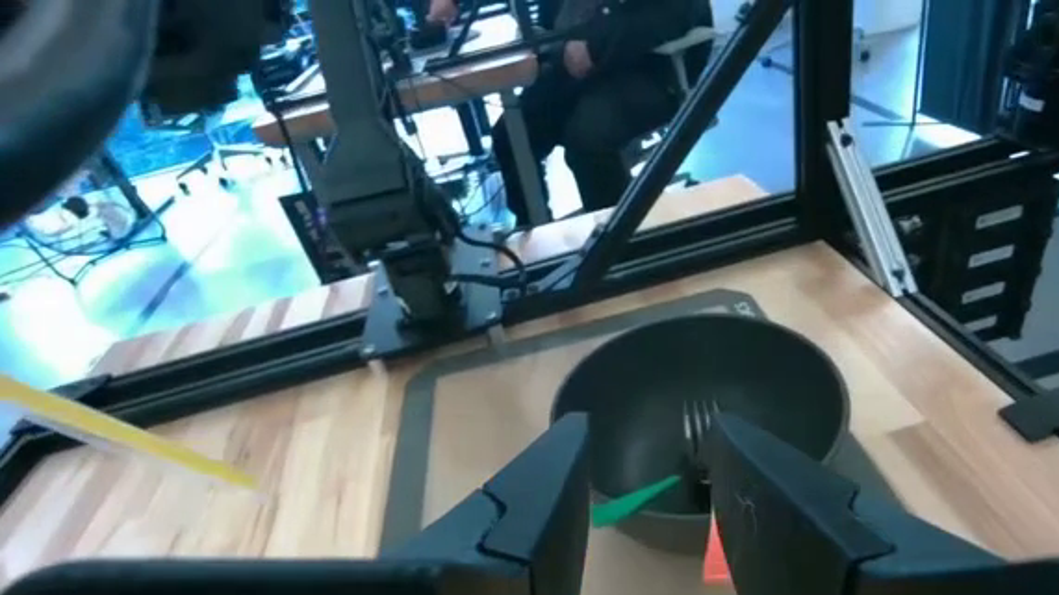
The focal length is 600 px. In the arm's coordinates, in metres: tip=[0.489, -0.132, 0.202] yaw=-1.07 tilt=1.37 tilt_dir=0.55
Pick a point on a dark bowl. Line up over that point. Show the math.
Dark bowl: pixel (731, 362)
Where the gripper would land: below the picture
Error right in the picture ~ 0.037 m
Error up in the picture ~ 0.219 m
Picture right, in the arm's axes = (cos(yaw), sin(yaw)) = (cos(-1.07), sin(-1.07)) = (0.480, -0.877)
Picture up, in the arm's axes = (-sin(yaw), cos(yaw)) = (0.877, 0.480)
Move = error right * picture right + error up * picture up = 0.037 * (0.480, -0.877) + 0.219 * (0.877, 0.480) = (0.210, 0.073) m
Goal = tip + move = (0.489, -0.132) + (0.210, 0.073) = (0.699, -0.059) m
Distance to move = sqrt(0.210**2 + 0.073**2) = 0.222 m
Lined up before the move (within 0.02 m)? 0.222 >= 0.02, so no
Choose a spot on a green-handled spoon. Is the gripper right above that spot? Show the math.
Green-handled spoon: pixel (607, 512)
Where the gripper would land: below the picture
Error right in the picture ~ -0.037 m
Error up in the picture ~ 0.098 m
Picture right, in the arm's axes = (cos(yaw), sin(yaw)) = (cos(-1.07), sin(-1.07)) = (0.480, -0.877)
Picture up, in the arm's axes = (-sin(yaw), cos(yaw)) = (0.877, 0.480)
Move = error right * picture right + error up * picture up = -0.037 * (0.480, -0.877) + 0.098 * (0.877, 0.480) = (0.068, 0.079) m
Goal = tip + move = (0.489, -0.132) + (0.068, 0.079) = (0.557, -0.053) m
Distance to move = sqrt(0.068**2 + 0.079**2) = 0.104 m
Lined up (within 0.02 m)? 0.104 >= 0.02, so no
